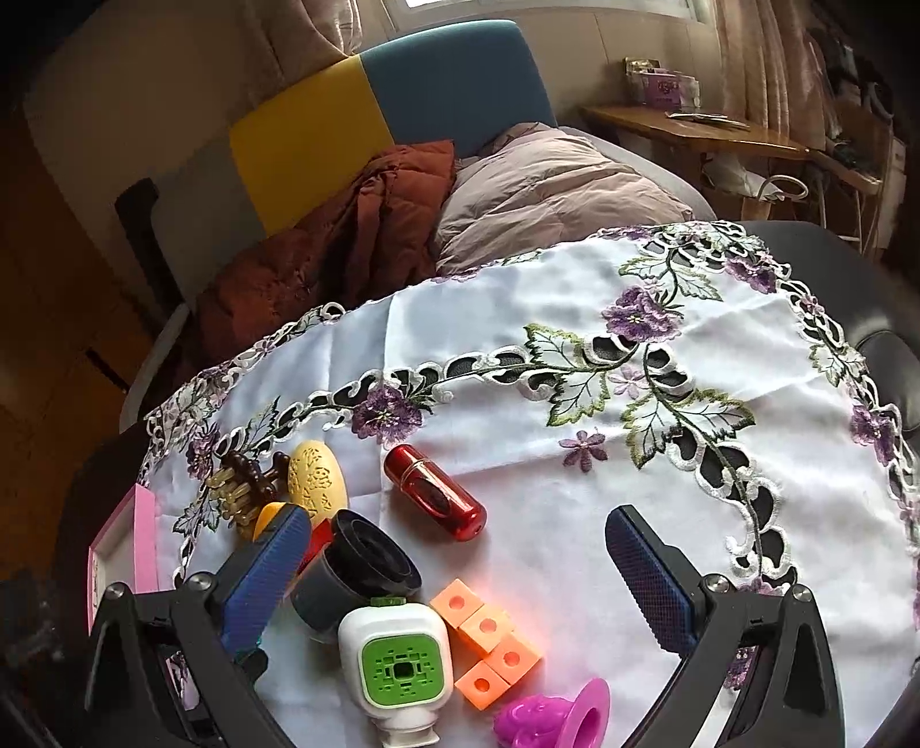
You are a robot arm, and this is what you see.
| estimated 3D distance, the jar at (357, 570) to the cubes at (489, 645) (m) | 0.07 |
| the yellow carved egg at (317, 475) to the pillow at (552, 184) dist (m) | 0.44 |
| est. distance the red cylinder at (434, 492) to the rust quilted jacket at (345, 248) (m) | 0.47 |
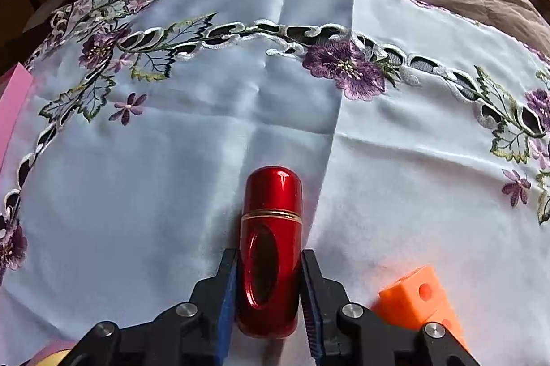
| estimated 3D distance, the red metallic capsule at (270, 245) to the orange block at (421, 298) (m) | 0.07 |
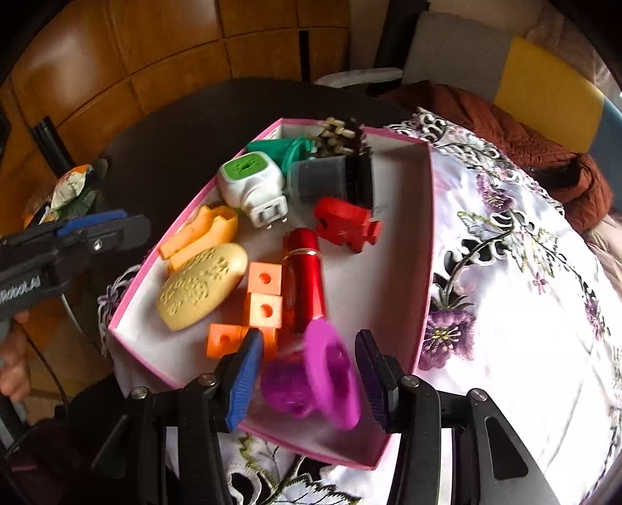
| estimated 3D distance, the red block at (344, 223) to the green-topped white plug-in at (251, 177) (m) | 0.08 |
